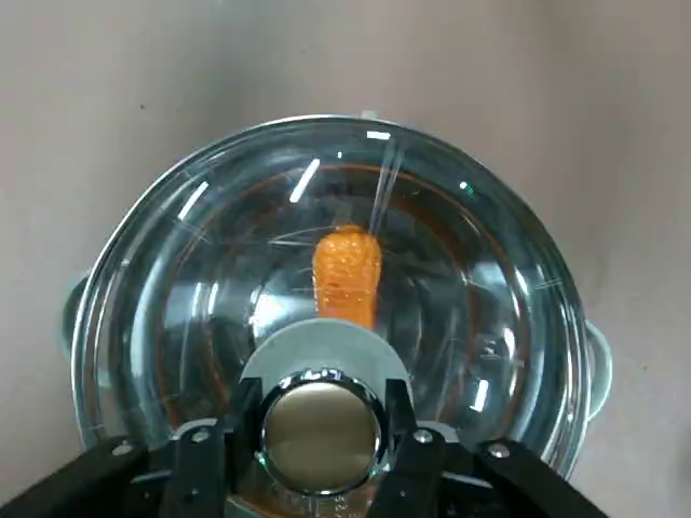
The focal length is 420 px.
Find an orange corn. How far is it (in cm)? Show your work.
Location: (347, 261)
Edges: (313, 270), (378, 278)
Size in pixels = √((378 - 313)² + (278 - 270)²) = 65 px
True size ≈ 3.7 cm
Distance from the camera = focal length × true size / size in pixels = 420 × 3.7 / 65 = 23.9 cm
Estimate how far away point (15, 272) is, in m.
0.337
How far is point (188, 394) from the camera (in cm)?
21.6
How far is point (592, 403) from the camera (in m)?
0.245
